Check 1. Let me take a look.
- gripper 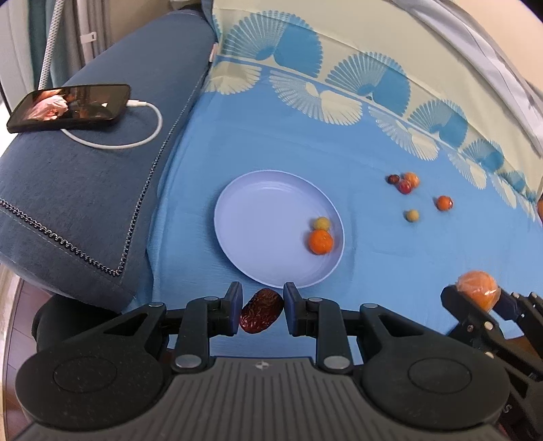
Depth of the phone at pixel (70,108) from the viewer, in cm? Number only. 19.8
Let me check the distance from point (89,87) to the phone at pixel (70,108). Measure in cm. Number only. 4.5
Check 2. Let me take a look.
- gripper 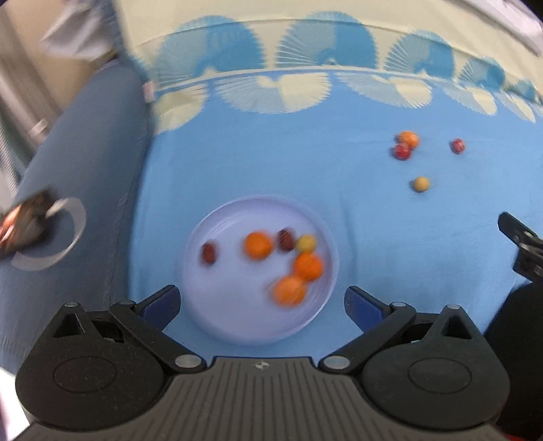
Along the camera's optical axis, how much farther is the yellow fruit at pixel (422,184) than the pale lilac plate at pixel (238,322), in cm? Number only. 6.2
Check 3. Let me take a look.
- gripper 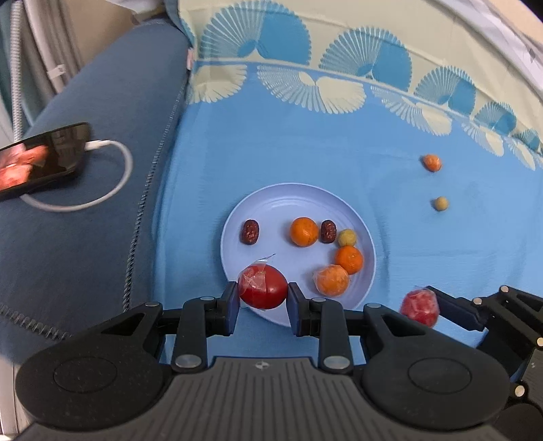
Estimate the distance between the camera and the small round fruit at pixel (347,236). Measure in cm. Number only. 32.1
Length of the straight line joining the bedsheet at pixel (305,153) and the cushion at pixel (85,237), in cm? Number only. 36.5
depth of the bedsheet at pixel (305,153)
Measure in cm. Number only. 42.8
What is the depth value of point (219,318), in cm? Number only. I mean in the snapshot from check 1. 9.8
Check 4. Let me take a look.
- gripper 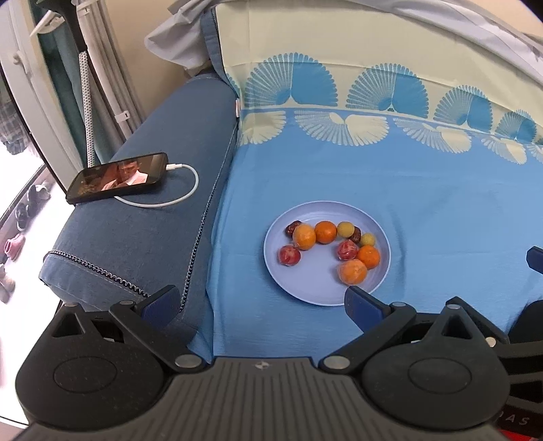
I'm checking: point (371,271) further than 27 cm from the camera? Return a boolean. True
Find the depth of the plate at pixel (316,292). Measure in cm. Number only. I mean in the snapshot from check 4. 35.1
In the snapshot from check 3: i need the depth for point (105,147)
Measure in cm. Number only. 21.7
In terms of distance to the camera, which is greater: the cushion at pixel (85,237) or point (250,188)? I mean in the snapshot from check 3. point (250,188)
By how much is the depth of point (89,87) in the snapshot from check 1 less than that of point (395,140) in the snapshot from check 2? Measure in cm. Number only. 20.6
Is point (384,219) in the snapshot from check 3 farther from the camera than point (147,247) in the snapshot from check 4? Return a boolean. True
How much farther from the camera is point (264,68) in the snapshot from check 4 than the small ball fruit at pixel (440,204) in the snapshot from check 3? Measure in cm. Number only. 21.5
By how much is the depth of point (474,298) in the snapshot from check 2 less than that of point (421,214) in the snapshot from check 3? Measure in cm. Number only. 11.7
